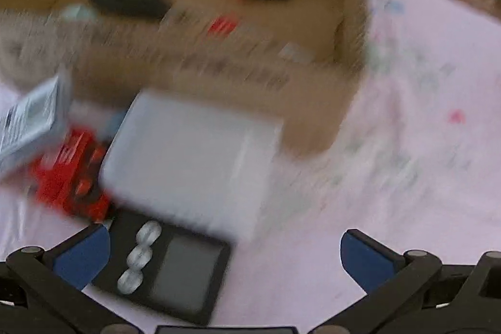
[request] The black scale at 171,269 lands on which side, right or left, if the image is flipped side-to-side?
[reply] Right
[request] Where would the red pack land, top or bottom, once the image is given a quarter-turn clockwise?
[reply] Top
